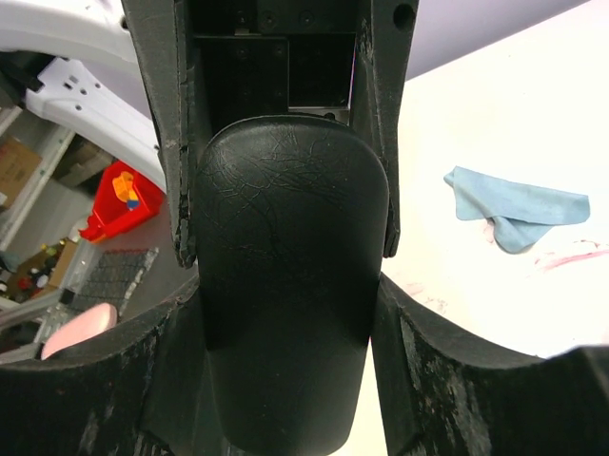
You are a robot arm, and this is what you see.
Determine whether pixel column 122, row 267 is positioned farther from the camera than pixel column 196, row 327. Return a boolean. True
Of pixel column 538, row 77 and pixel column 390, row 314, which sits deeper in the scene? Pixel column 538, row 77
For this image, determine the depth of pixel column 415, row 108. 58.0 cm
Give me the range from the camera to pixel column 545, row 268. 35.6 cm
distance camera pixel column 419, row 189 48.6 cm
What's the 3D distance pixel column 545, row 268 to pixel column 415, row 108? 32.4 cm
